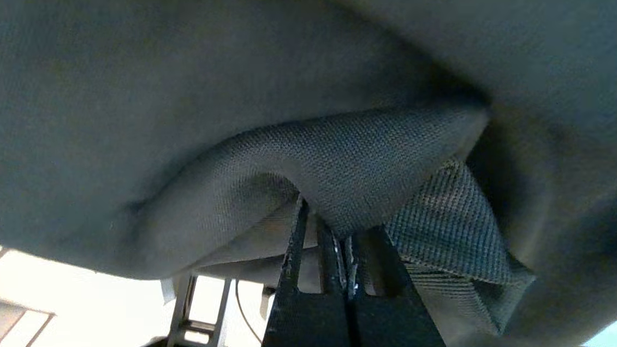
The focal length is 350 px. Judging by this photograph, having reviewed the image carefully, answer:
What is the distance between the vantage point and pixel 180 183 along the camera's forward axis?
0.126m

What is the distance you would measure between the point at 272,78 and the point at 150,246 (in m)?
0.084

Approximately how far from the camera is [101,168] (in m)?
0.131

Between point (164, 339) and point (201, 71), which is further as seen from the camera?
point (164, 339)

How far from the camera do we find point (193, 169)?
0.406ft

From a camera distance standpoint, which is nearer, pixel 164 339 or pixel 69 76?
pixel 69 76

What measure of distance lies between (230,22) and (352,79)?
3.8 centimetres

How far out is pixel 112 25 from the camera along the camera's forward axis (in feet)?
0.337

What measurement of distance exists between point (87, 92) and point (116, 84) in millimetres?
11

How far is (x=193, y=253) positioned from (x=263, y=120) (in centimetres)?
5.8

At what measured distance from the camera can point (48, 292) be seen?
4.884 feet

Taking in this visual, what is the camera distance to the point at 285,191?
12.0 cm

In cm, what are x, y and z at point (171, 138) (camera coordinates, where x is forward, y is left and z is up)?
(12.4, 4.9, 1.2)

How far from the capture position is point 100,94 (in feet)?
0.379

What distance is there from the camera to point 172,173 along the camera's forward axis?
132 mm

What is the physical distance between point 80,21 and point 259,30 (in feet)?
0.176

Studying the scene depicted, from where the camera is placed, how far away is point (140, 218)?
0.468 ft

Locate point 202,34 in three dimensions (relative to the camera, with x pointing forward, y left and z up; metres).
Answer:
(0.101, 0.031, 0.040)

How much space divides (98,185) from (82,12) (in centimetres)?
6.4

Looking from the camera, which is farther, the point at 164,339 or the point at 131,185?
the point at 164,339

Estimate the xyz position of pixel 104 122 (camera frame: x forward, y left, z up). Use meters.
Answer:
(0.121, 0.071, 0.018)
